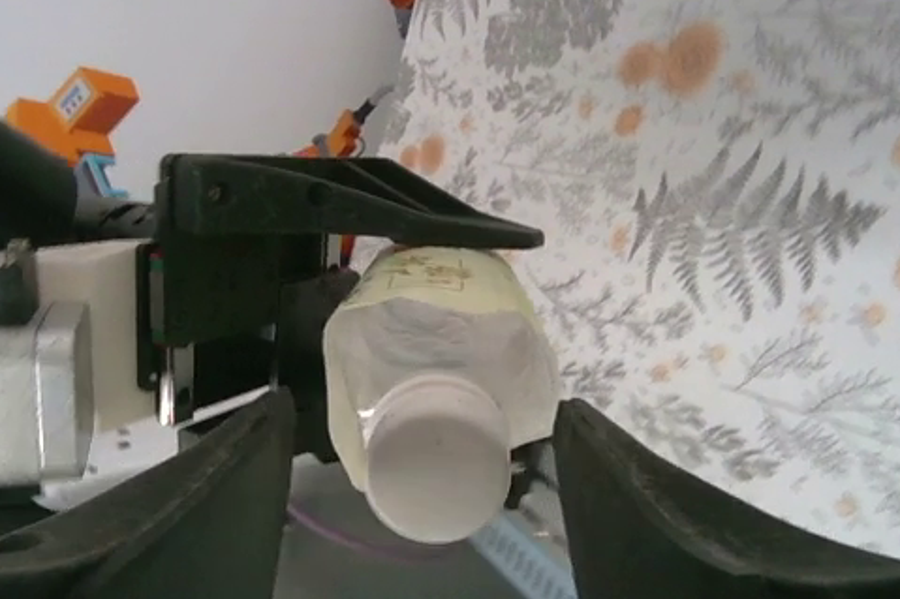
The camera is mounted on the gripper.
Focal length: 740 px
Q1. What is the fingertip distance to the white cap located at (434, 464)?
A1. 1.2 cm.

